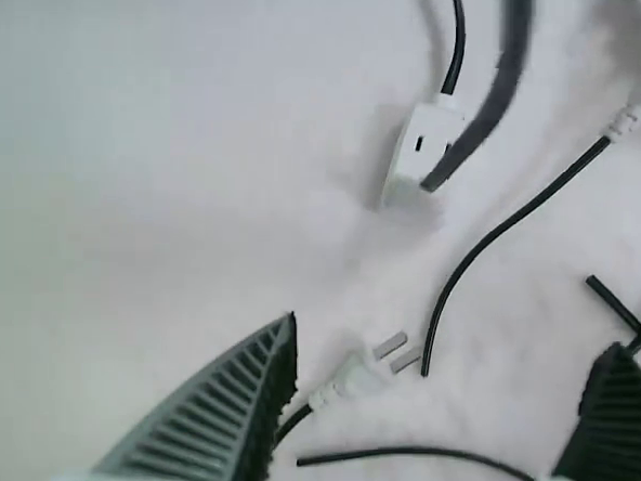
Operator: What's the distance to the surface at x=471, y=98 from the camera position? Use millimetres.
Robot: Roughly 219 mm.
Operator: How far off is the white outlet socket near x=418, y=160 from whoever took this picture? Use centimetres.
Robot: 20.5 cm, roughly.
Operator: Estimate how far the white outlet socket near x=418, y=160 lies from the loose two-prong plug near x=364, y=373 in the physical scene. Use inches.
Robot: 3.7 in or so.
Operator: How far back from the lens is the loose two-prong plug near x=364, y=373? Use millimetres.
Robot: Close to 215 mm.
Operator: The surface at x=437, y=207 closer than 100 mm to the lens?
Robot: no
